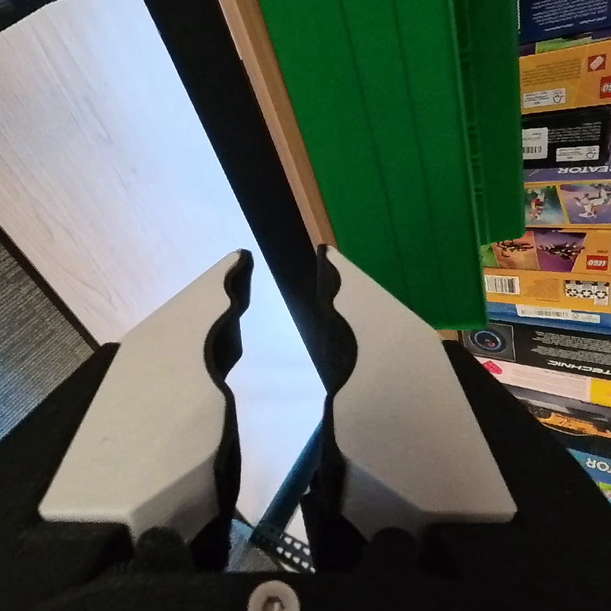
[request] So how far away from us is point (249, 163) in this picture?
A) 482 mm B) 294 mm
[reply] B)
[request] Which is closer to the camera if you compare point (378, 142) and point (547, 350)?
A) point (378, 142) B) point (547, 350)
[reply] A)
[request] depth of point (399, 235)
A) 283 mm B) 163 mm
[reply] A)
